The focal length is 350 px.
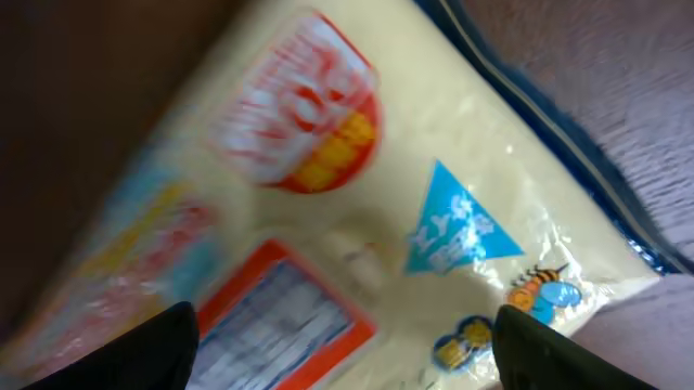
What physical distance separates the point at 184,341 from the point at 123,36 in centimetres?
8.9

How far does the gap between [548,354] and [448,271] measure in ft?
0.122

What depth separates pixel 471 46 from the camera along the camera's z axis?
0.098 metres

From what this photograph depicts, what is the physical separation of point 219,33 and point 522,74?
87mm

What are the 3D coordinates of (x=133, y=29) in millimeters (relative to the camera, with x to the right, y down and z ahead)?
(-62, -48, 102)

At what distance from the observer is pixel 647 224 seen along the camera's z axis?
0.114 m

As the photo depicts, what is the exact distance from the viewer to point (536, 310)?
0.110 meters

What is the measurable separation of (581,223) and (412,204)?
0.060 metres

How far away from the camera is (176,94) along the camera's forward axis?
108 millimetres

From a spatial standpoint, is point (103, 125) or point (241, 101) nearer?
point (241, 101)

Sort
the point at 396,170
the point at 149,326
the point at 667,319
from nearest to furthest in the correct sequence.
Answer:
the point at 149,326
the point at 396,170
the point at 667,319

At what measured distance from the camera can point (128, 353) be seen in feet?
0.219

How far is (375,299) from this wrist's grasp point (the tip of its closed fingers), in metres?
0.018

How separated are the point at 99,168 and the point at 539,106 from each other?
143mm

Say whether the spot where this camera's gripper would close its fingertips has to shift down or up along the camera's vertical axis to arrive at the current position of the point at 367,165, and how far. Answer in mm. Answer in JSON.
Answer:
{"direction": "up", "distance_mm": 43}

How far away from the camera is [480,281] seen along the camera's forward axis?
0.105 m

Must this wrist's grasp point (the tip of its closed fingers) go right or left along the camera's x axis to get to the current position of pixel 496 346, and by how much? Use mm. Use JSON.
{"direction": "right", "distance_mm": 41}

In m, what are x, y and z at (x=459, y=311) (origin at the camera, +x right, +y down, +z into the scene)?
(0.036, 0.037, 0.109)

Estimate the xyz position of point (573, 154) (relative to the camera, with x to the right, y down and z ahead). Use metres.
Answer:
(0.070, -0.012, 0.107)

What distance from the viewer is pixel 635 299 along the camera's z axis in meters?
0.125

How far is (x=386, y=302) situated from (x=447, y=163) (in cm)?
4.7

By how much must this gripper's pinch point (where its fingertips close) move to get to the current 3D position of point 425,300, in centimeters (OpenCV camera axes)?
(2.6, -0.2, 1.4)

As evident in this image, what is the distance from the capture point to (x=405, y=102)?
92mm

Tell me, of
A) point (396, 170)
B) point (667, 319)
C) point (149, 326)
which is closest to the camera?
point (149, 326)

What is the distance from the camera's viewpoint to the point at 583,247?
0.380 feet

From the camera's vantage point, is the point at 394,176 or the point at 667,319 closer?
the point at 394,176

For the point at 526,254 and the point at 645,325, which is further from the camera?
the point at 645,325
